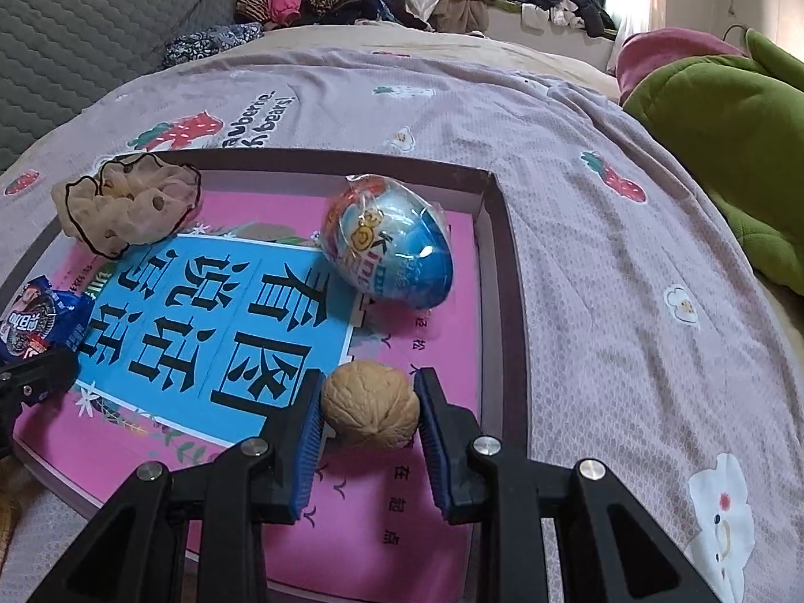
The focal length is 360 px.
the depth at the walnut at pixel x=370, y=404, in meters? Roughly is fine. 0.10 meters
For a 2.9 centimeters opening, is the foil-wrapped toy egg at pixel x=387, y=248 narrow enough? no
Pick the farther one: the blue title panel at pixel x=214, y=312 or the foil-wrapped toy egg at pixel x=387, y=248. the blue title panel
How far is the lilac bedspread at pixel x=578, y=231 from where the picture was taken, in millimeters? 215 millimeters
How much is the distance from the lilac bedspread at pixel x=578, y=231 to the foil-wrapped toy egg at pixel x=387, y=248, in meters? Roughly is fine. 0.16 meters
